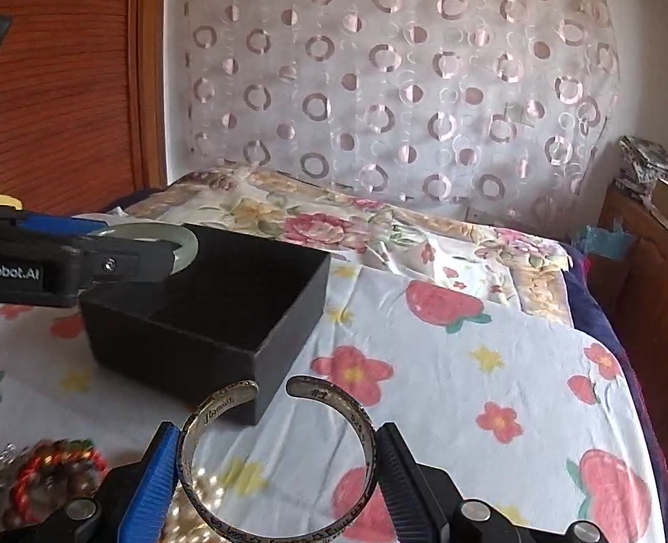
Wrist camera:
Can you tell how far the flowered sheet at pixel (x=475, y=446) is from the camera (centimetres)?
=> It's roughly 22.1 centimetres from the lens.
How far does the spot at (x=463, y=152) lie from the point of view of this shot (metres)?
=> Estimated at 1.919 metres.
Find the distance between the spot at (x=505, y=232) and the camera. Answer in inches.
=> Estimated at 51.2 inches.
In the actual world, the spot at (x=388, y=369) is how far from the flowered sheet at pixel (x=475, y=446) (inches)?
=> Roughly 3.3 inches.
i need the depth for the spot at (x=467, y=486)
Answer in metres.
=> I'd say 0.195 metres.
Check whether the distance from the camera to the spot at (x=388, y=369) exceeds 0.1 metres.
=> Yep.
